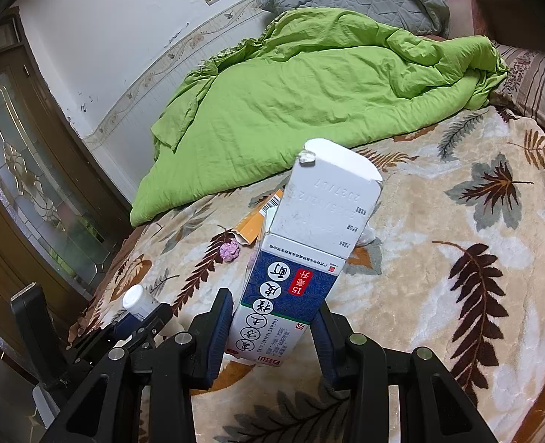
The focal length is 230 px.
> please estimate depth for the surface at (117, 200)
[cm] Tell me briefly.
The camera is separated from the surface at (117, 200) by 105.5 centimetres.
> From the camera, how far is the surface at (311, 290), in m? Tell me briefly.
The estimated depth of the surface at (311, 290) from the camera is 0.090 metres.
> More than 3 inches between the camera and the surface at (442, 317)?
Yes.
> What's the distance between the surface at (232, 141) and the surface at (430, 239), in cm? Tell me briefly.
The real-world distance between the surface at (232, 141) and the surface at (430, 239) is approximately 50.1 centimetres.
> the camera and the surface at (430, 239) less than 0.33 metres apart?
Yes.
